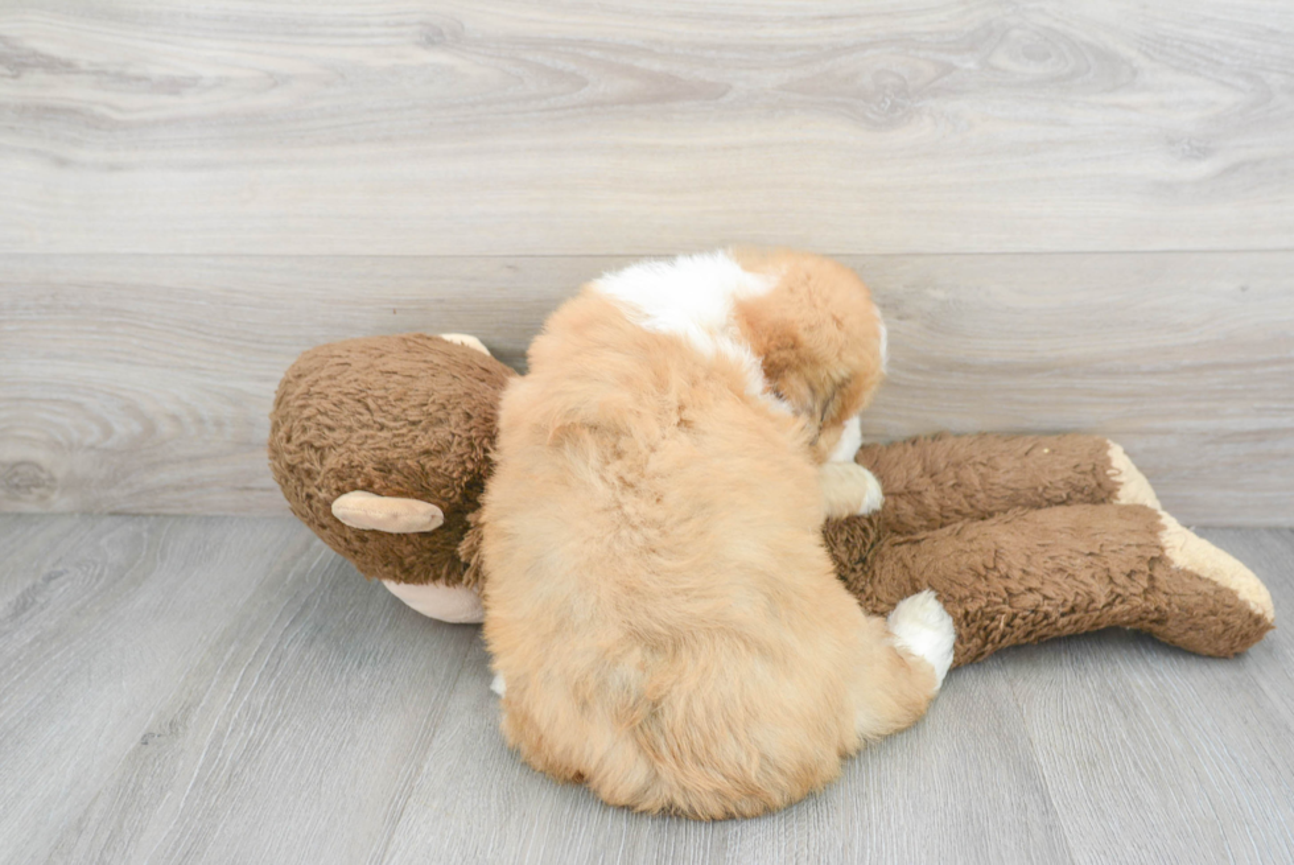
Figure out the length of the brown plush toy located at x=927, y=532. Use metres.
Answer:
approx. 0.470 metres
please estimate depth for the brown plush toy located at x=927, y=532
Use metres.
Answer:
approx. 0.573 metres
